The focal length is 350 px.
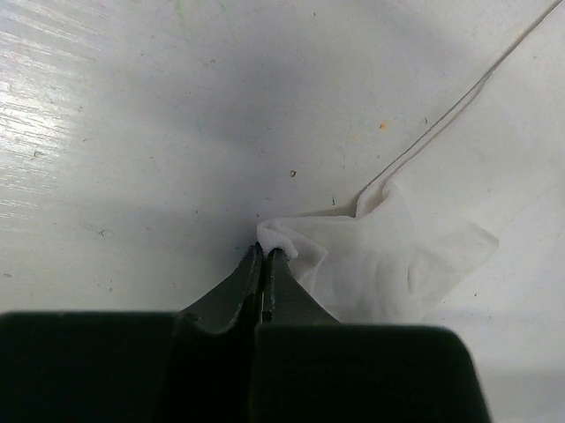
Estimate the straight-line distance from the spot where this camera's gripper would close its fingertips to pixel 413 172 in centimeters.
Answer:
7.9

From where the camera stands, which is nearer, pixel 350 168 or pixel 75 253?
pixel 75 253

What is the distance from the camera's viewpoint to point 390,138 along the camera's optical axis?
149mm

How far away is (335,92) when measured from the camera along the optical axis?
13.1 centimetres

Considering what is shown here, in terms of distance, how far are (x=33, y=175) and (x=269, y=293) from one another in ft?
0.281

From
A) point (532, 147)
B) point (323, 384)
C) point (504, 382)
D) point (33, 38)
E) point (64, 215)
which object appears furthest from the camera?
point (504, 382)

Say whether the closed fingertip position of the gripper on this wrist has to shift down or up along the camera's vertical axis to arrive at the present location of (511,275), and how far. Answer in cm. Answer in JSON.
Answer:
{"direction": "down", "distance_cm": 2.5}

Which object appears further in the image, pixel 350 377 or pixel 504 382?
pixel 504 382

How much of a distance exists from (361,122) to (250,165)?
0.160 ft

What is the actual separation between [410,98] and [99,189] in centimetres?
12.6

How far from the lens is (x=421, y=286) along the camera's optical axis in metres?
0.197

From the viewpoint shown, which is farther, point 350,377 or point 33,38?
point 33,38

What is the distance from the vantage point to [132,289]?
14.3 cm

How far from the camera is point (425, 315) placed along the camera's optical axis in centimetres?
22.5

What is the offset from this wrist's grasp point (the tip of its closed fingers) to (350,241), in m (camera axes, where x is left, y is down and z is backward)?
(-0.039, -0.004, -0.015)

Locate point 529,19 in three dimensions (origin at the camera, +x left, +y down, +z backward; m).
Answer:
(-0.104, -0.082, -0.144)

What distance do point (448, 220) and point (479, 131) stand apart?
0.158 feet

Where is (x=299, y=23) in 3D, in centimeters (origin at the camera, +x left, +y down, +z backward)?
(-0.6, -6.4, -11.5)

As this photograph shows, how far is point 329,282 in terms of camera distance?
0.569ft

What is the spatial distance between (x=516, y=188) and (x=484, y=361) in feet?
0.589

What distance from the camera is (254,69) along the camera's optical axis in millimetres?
117

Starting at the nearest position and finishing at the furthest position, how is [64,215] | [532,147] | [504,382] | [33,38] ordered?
[33,38], [64,215], [532,147], [504,382]

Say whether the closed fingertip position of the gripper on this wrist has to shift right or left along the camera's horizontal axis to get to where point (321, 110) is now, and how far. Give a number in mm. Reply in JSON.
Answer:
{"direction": "right", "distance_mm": 21}

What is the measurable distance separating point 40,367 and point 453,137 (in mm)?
172

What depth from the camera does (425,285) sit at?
19.8 centimetres

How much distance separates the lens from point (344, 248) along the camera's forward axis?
0.165m

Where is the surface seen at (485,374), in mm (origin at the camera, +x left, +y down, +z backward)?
(-186, 147, -310)
